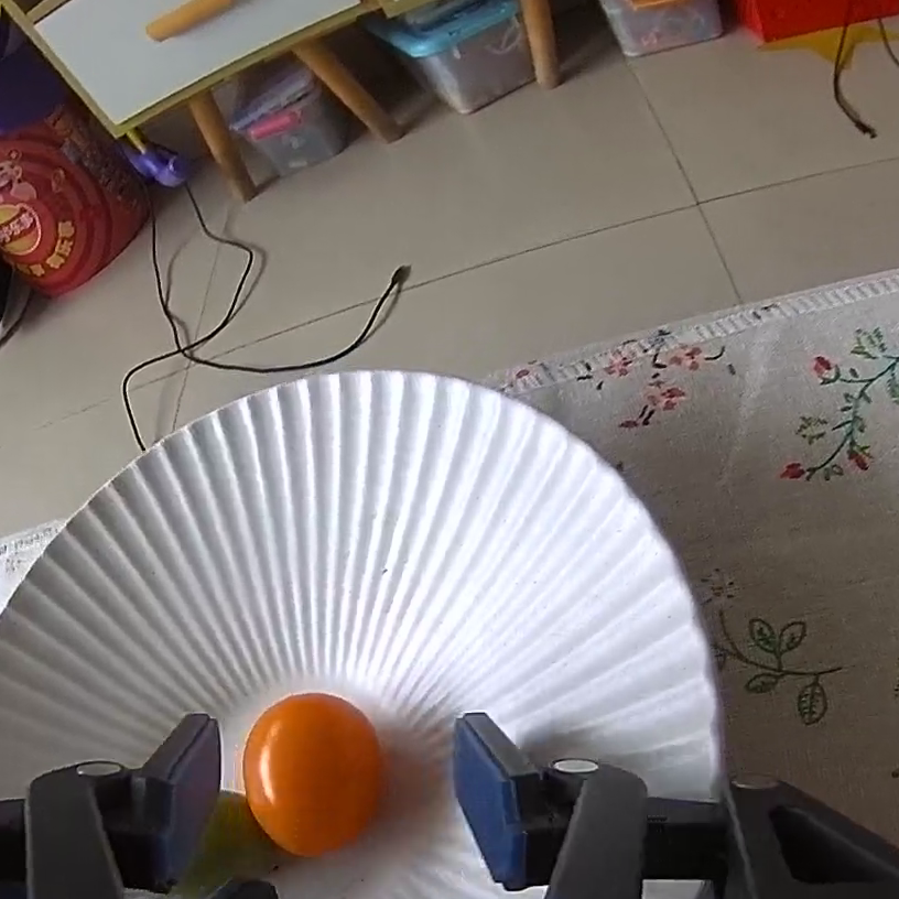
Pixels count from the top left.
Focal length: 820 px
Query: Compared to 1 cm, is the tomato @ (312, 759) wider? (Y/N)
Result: Y
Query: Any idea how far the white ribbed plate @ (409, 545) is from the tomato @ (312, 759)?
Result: 5.7 cm
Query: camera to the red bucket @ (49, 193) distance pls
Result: 107.3 cm
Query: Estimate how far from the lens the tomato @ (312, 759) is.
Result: 17.3 cm
